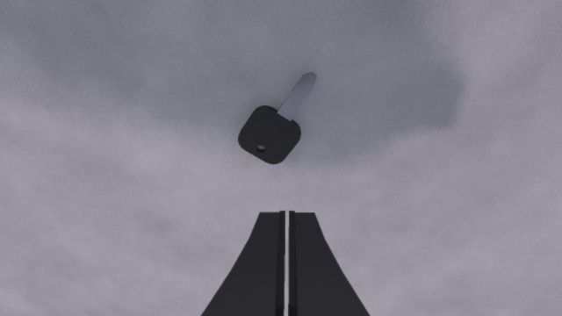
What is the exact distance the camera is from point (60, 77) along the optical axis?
0.132 metres

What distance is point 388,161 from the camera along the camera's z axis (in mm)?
146

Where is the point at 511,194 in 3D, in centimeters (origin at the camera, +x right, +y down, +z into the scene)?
(11.6, 1.8, 15.3)

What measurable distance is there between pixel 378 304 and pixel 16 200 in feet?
0.765

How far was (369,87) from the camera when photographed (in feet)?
0.418

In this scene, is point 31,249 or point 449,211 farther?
point 31,249

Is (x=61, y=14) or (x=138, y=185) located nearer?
(x=61, y=14)

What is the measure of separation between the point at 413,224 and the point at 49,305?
26.6 cm

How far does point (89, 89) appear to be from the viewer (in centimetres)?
13.4

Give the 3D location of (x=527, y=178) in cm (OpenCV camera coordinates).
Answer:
(12.0, 1.0, 14.7)

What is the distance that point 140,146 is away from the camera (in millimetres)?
149

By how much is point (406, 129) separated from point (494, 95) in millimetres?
37

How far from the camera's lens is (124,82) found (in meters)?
0.132

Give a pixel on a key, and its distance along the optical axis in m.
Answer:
(276, 125), 0.135 m

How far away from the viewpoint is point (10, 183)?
166 millimetres

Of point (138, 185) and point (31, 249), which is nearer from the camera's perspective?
point (138, 185)

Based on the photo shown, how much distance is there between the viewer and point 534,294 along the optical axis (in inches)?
7.62

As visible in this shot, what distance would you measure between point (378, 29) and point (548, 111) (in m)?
0.084
